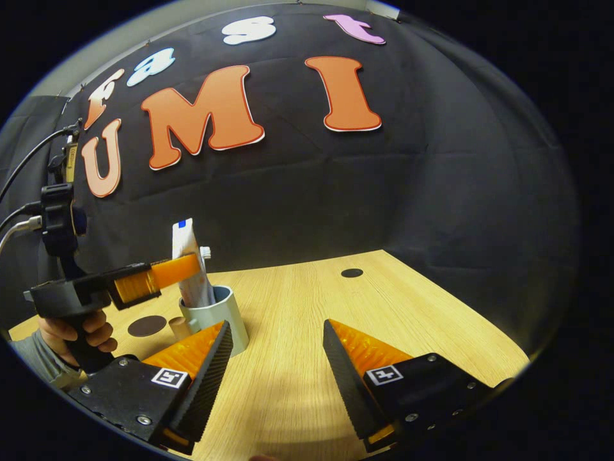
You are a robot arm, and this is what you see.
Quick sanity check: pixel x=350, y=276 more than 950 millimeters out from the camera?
no
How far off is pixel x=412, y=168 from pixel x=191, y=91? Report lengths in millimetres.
641 millimeters
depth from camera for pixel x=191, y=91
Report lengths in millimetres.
368 millimeters
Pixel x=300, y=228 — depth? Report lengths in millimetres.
555 millimeters
